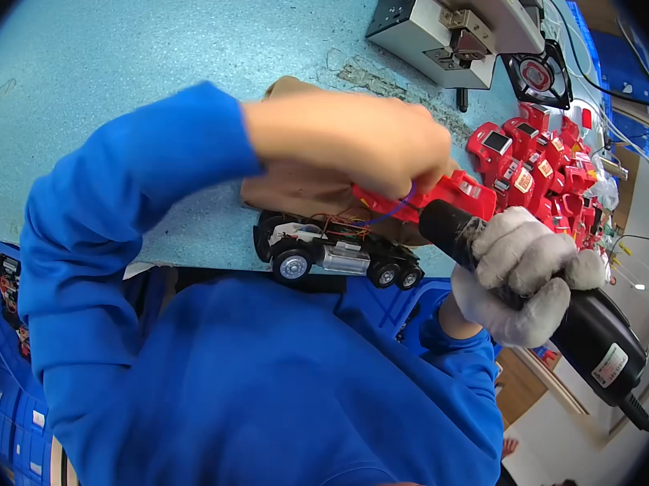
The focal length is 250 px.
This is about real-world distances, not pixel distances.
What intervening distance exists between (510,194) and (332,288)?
0.32 meters

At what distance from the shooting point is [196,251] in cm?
24.4

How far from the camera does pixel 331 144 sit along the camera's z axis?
0.330ft

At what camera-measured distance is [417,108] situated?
0.440 feet

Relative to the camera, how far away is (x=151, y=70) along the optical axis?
0.15 m

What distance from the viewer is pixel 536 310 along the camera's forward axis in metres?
0.09

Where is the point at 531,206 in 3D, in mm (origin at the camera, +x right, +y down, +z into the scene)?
(381, -69, 339)

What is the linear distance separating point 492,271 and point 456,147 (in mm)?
263

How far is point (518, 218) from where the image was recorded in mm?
113

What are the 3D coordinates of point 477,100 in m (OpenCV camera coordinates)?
(0.234, -0.216, 0.281)

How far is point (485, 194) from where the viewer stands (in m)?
0.21

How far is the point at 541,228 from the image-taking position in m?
0.10

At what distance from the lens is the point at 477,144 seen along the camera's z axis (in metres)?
0.29

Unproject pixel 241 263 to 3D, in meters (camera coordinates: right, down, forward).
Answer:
(-0.093, 0.023, 0.271)
